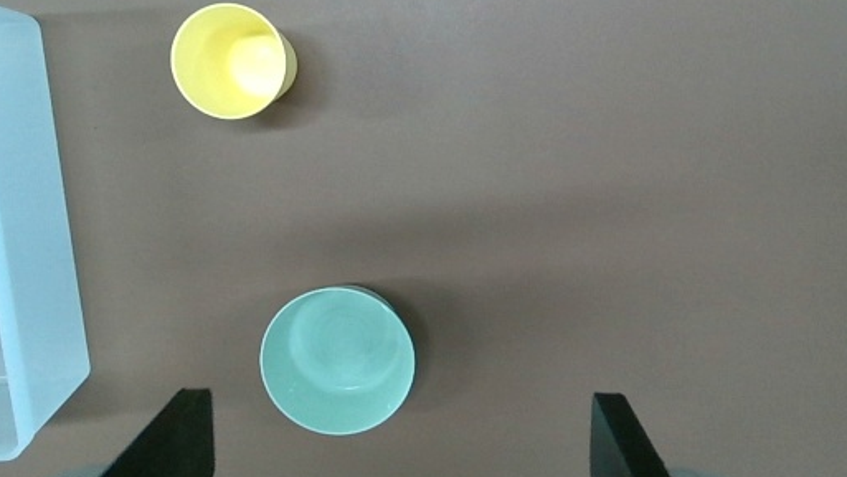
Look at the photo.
Q1. Is the hand placed to the left of the mint-green bowl at <335, 347>? (yes/no)
A1. No

Q2. Would moving right or moving left take the gripper away from the yellow cup?
A2. Right

Q3. Relative to the photo, should the yellow cup be pushed down or up so it arrives at the mint-green bowl at <335, 347>?
A3. Down

